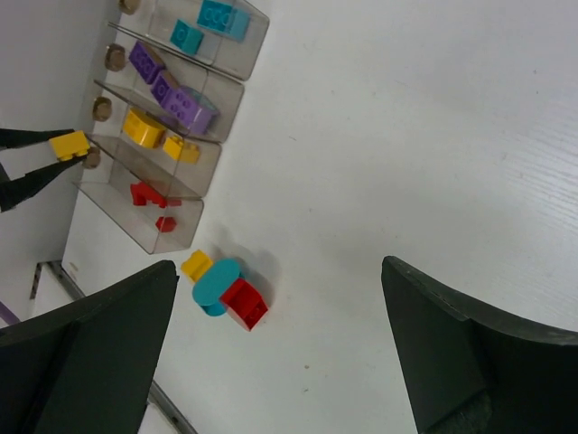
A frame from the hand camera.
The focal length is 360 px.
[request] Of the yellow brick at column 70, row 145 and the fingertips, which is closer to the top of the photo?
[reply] the yellow brick at column 70, row 145
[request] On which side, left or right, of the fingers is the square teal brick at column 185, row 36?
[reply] left
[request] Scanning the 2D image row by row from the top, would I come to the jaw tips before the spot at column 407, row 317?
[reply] yes
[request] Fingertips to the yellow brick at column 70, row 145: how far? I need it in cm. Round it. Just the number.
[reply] 32
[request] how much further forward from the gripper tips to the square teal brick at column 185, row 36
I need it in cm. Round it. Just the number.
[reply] 39
